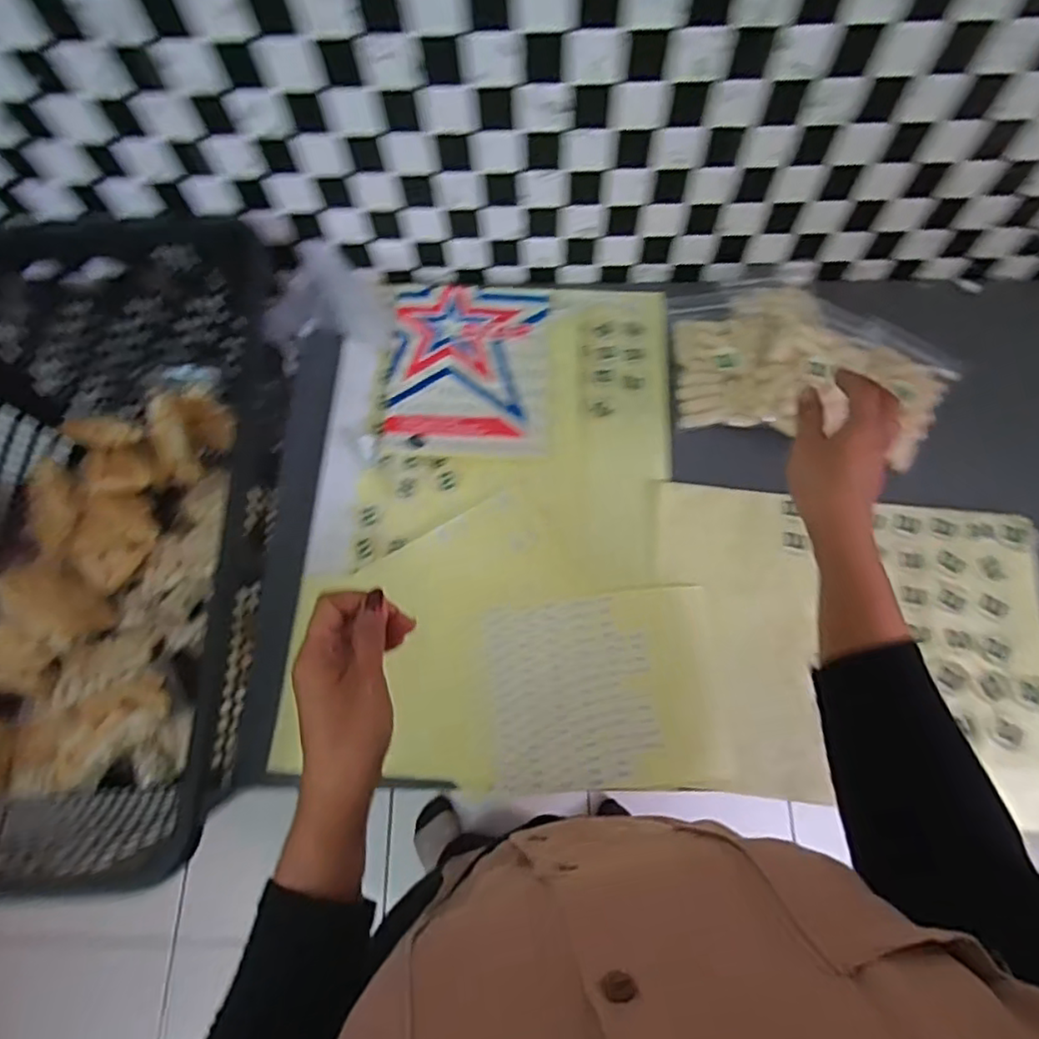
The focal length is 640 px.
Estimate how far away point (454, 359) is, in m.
0.632
